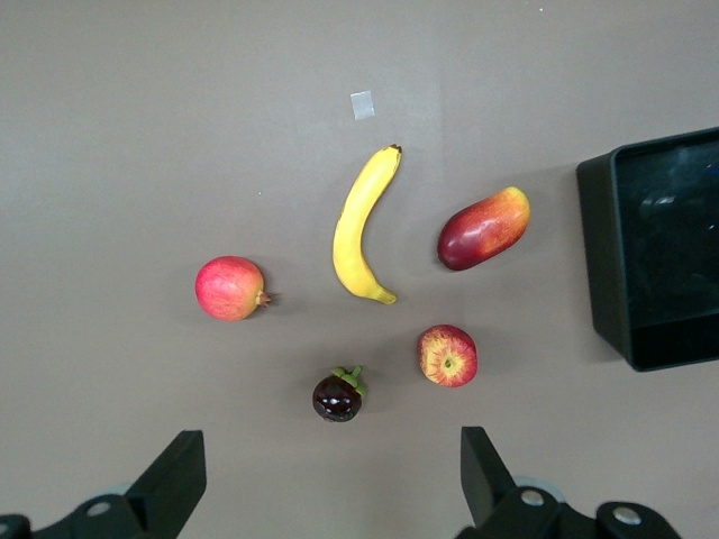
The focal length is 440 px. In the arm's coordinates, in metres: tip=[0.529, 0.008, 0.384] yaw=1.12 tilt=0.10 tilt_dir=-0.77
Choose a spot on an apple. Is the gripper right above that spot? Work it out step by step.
Apple: pixel (447, 350)
Going straight down, the gripper lands at: (364, 270)
Gap right in the picture ~ 0.095 m
Gap up in the picture ~ -0.087 m
Picture right, in the arm's axes = (cos(yaw), sin(yaw)) = (cos(1.12), sin(1.12)) = (0.436, 0.900)
Picture up, in the arm's axes = (-sin(yaw), cos(yaw)) = (-0.900, 0.436)
Move = gap right * picture right + gap up * picture up = 0.095 * (0.436, 0.900) + (-0.087) * (-0.900, 0.436) = (0.120, 0.048) m
New position = tip + move = (0.529, 0.008) + (0.120, 0.048) = (0.649, 0.056) m
Distance to move = sqrt(0.120**2 + 0.048**2) = 0.129 m
Lined up (within 0.02 m)? 0.129 >= 0.02, so no
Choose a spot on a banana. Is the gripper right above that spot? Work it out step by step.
Banana: pixel (353, 270)
Going straight down, the gripper lands at: (364, 270)
Gap right in the picture ~ -0.013 m
Gap up in the picture ~ 0.002 m
Picture right, in the arm's axes = (cos(yaw), sin(yaw)) = (cos(1.12), sin(1.12)) = (0.436, 0.900)
Picture up, in the arm's axes = (-sin(yaw), cos(yaw)) = (-0.900, 0.436)
Move = gap right * picture right + gap up * picture up = -0.013 * (0.436, 0.900) + 0.002 * (-0.900, 0.436) = (-0.007, -0.011) m
New position = tip + move = (0.529, 0.008) + (-0.007, -0.011) = (0.522, -0.003) m
Distance to move = sqrt((-0.007)**2 + (-0.011)**2) = 0.013 m
Lined up (within 0.02 m)? 0.013 < 0.02, so yes
